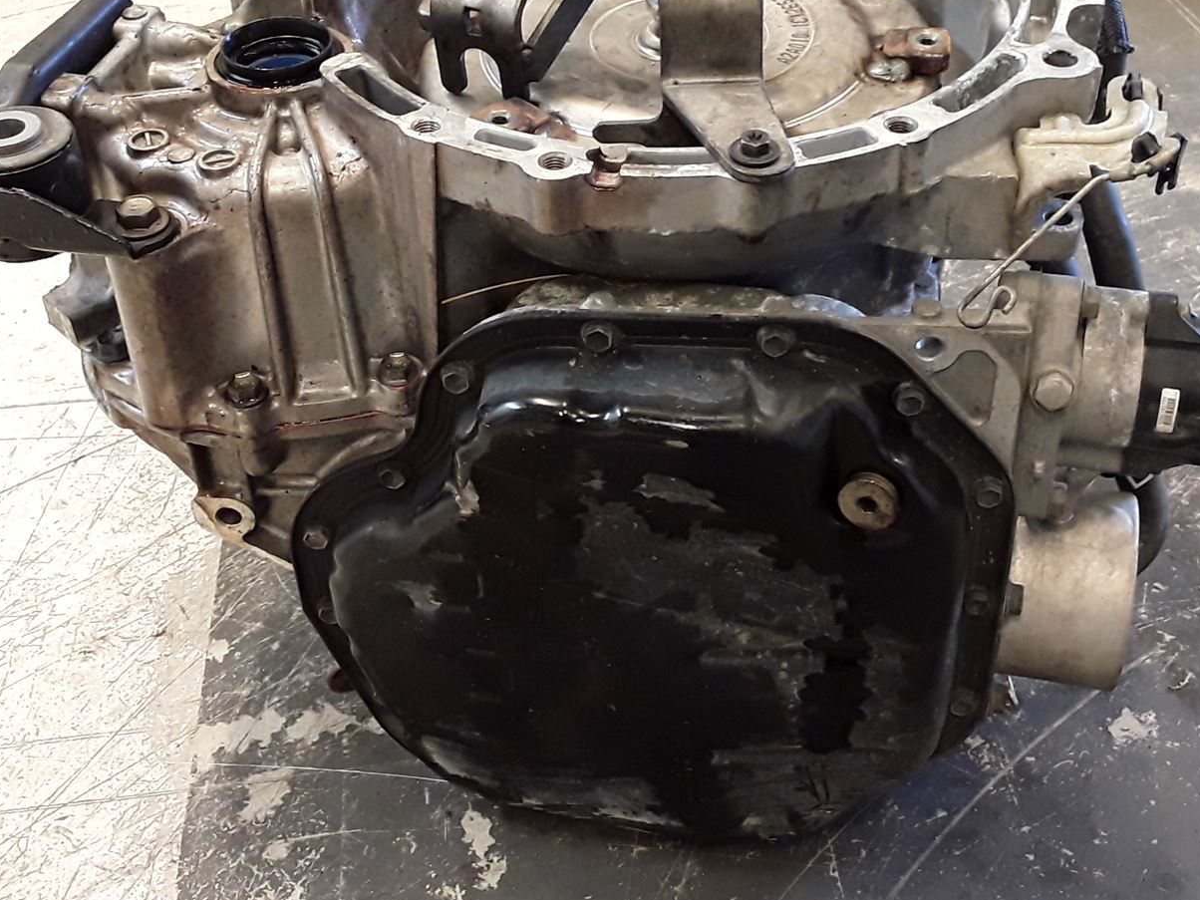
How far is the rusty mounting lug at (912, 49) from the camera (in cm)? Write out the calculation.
Opposite edges: (878, 48), (952, 48)
Physical size: about 3.7 cm
Apparent size = 952 - 878 = 74 px
Focal length: about 1650 px
Depth = focal length * physical size / apparent size = 1650 * 3.7 / 74 = 82.5 cm
